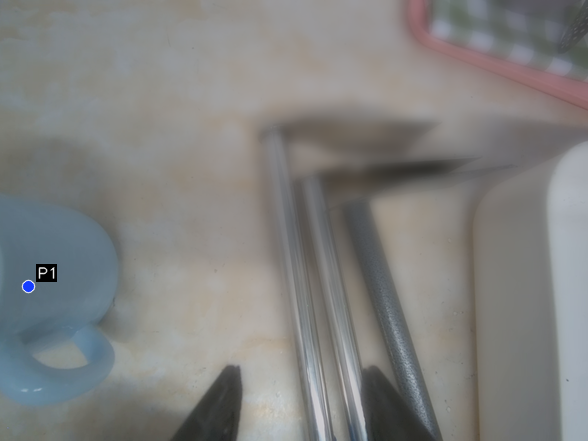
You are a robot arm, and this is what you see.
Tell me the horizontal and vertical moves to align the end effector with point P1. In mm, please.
Left: 134 millimetres, then up: 7 millimetres
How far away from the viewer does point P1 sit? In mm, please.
125 millimetres
